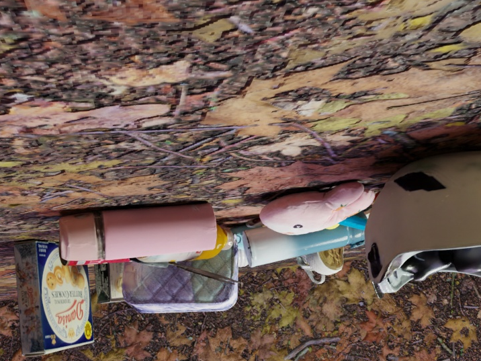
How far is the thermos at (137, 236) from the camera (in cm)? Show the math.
Opposite edges: (59, 238), (216, 227)
True size across the line of sight ≈ 21.1 cm
Size in the image = sqrt((216 - 59)^2 + (238 - 227)^2) = 157 px
Focal length ≈ 620 px
Distance from the camera = focal length * true size / size in the image = 620 * 21.1 / 157 = 83.3 cm
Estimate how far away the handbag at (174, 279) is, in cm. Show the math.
Opposite edges: (122, 295), (238, 276)
True size across the line of sight ≈ 20.1 cm
Size in the image = sqrt((238 - 122)^2 + (295 - 276)^2) = 118 px
Distance from the camera = focal length * true size / size in the image = 620 * 20.1 / 118 = 105.6 cm
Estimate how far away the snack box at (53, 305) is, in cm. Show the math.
Opposite edges: (46, 241), (56, 351)
True size across the line of sight ≈ 19.0 cm
Size in the image = sqrt((56 - 46)^2 + (351 - 241)^2) = 110 px
Distance from the camera = focal length * true size / size in the image = 620 * 19.0 / 110 = 107.1 cm
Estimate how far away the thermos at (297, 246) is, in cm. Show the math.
Opposite edges: (242, 247), (364, 232)
True size across the line of sight ≈ 21.1 cm
Size in the image = sqrt((364 - 242)^2 + (247 - 232)^2) = 123 px
Distance from the camera = focal length * true size / size in the image = 620 * 21.1 / 123 = 106.4 cm
